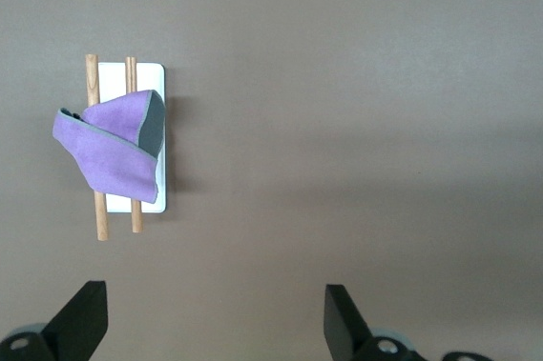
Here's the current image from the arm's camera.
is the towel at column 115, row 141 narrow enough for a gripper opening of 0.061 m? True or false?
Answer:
False.
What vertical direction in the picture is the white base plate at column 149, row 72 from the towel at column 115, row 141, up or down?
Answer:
Up.
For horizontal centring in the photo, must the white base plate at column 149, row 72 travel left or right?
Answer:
Right.
